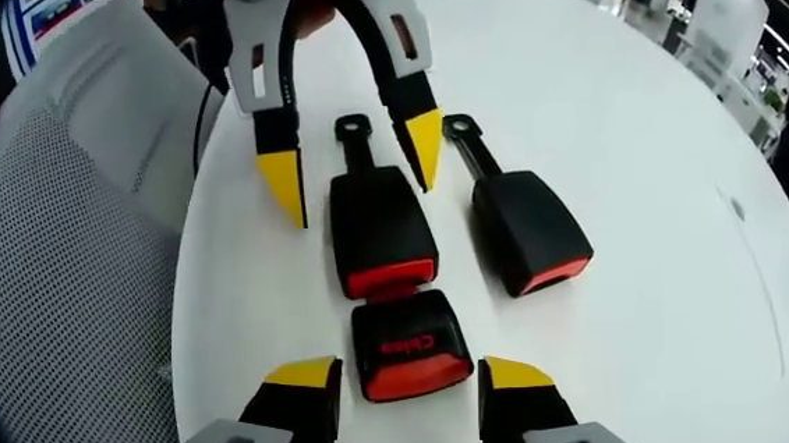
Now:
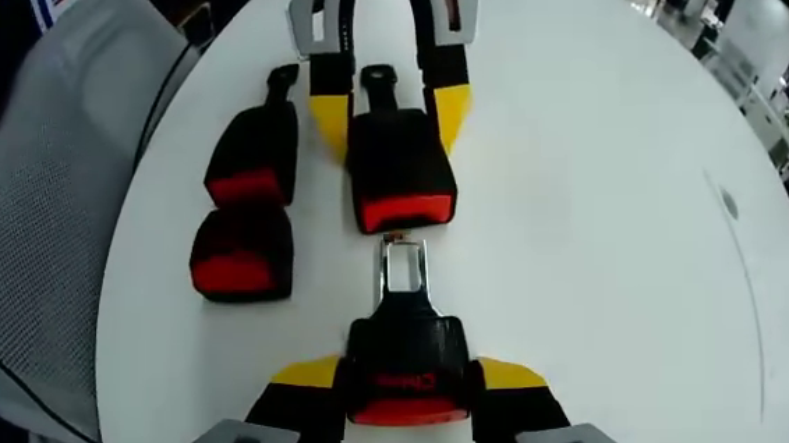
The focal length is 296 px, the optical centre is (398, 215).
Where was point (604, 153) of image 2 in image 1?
[648, 187]
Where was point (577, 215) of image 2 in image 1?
[644, 247]
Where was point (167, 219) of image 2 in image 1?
[255, 308]
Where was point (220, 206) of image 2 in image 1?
[356, 296]
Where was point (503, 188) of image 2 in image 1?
[594, 235]
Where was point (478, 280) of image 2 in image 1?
[597, 319]
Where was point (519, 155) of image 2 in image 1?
[595, 201]
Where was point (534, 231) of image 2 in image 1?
[622, 269]
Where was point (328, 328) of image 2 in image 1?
hidden
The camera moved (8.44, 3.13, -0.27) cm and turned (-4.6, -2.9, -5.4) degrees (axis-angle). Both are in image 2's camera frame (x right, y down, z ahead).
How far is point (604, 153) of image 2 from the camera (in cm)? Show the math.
Same point in image 1: (648, 187)
Lens distortion: too large to triangulate
Estimated depth ≈ 20.0 cm
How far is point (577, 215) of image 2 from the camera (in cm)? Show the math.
Same point in image 1: (644, 247)
Lens distortion: too large to triangulate
Estimated depth ≈ 17.0 cm
